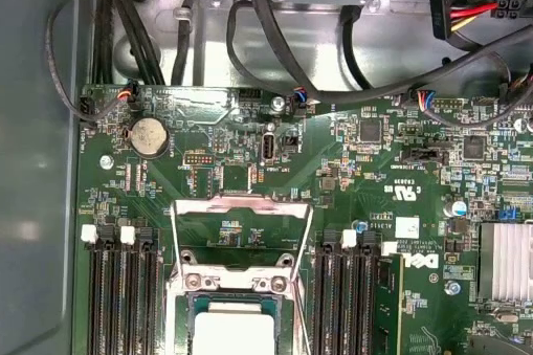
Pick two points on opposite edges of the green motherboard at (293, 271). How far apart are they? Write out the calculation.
Actual size ≈ 22.5 cm
Opposite edges: (74, 271), (479, 271)
Size in the image = 479 − 74 = 405 px
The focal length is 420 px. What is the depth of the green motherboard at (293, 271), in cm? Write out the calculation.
Depth = focal length × actual size / size in the image = 420 × 22.5 / 405 = 23.3 cm
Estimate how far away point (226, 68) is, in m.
0.25
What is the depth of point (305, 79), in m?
0.20
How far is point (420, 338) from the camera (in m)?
0.23
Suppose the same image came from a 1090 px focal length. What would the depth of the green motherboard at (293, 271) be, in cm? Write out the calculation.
Depth = focal length × actual size / size in the image = 1090 × 22.5 / 405 = 60.6 cm
